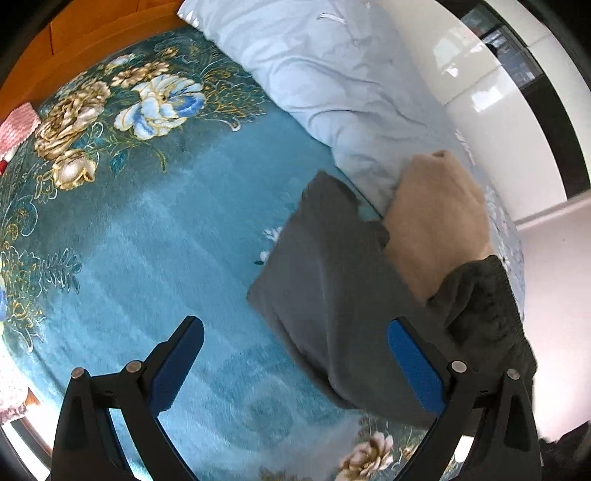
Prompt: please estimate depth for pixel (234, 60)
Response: 45.6 cm

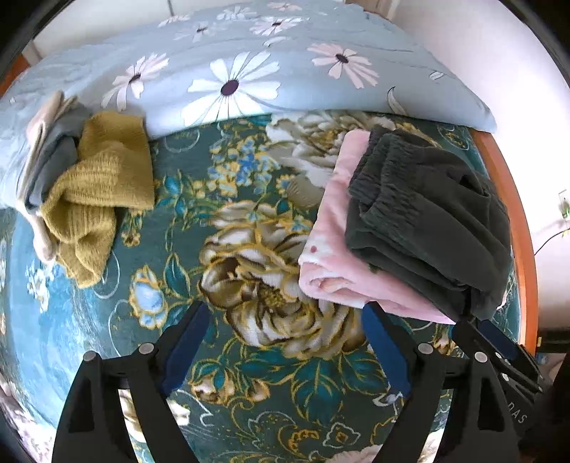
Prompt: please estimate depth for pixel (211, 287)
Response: 28.5 cm

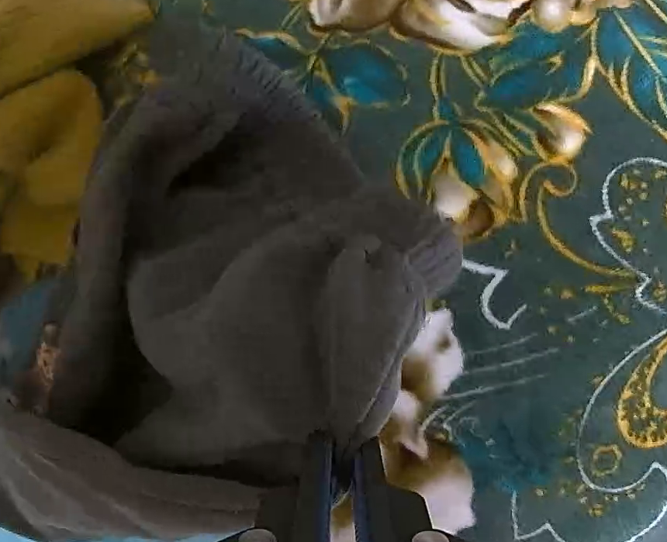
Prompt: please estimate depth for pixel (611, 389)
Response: 21.3 cm

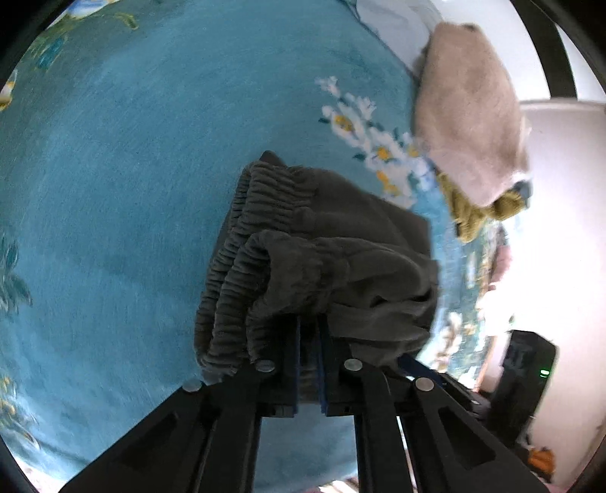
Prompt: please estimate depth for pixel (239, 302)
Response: 11.5 cm

